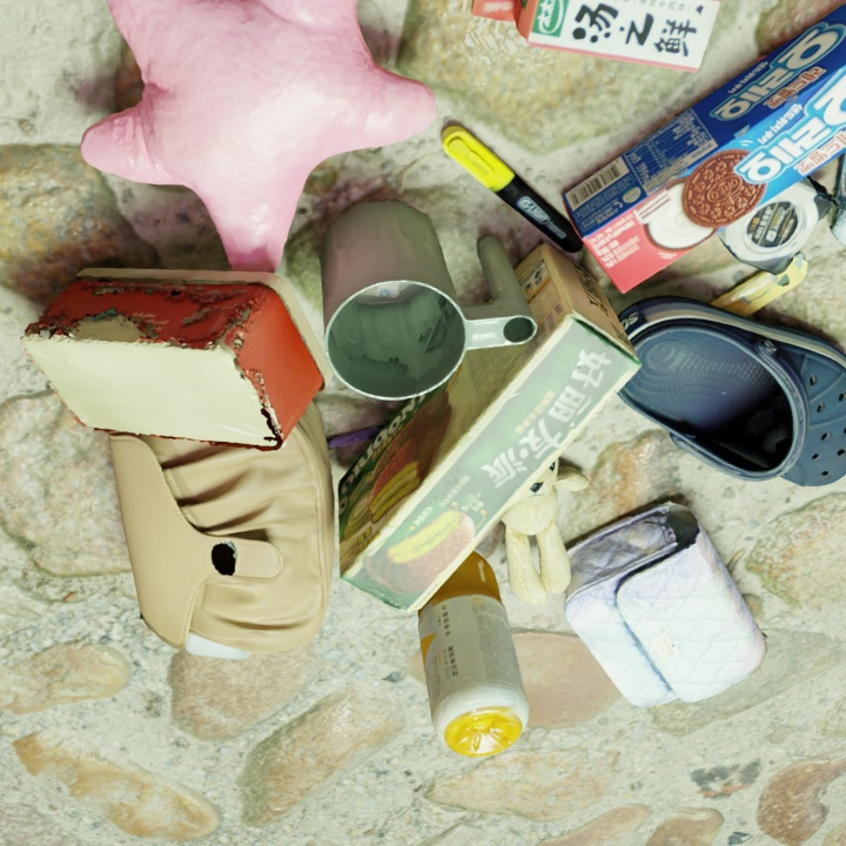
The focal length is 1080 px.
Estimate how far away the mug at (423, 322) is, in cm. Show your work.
Edge pixels: (323, 319), (535, 319)
True span ≈ 13.0 cm
Span in pixels = 535 - 323 = 212 px
Distance from the camera = focal length × true span / span in pixels = 1080 × 13.0 / 212 = 66.2 cm
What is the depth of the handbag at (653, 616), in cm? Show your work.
Edge pixels: (609, 524), (704, 699)
True span ≈ 16.9 cm
Span in pixels = √((704 - 609)² + (699 - 524)²) = 199 px
Distance from the camera = focal length × true span / span in pixels = 1080 × 16.9 / 199 = 91.7 cm
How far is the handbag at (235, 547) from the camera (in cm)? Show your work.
Edge pixels: (112, 434), (307, 642)
True span ≈ 19.8 cm
Span in pixels = √((307 - 112)² + (642 - 434)²) = 285 px
Distance from the camera = focal length × true span / span in pixels = 1080 × 19.8 / 285 = 75.0 cm
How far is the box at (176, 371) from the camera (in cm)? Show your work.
Edge pixels: (24, 335), (330, 369)
True span ≈ 18.1 cm
Span in pixels = √((330 - 24)² + (369 - 335)²) = 308 px
Distance from the camera = focal length × true span / span in pixels = 1080 × 18.1 / 308 = 63.5 cm
